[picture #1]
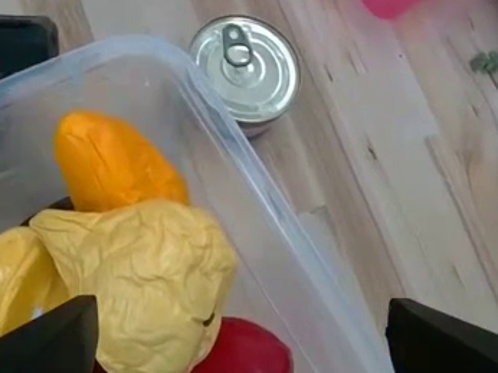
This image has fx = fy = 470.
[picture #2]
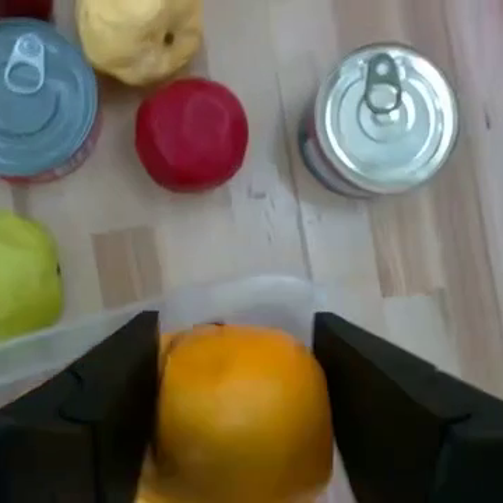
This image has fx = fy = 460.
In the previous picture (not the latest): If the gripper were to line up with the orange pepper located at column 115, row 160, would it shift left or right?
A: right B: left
B: left
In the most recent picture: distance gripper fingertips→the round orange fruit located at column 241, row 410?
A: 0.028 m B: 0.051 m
A: 0.028 m
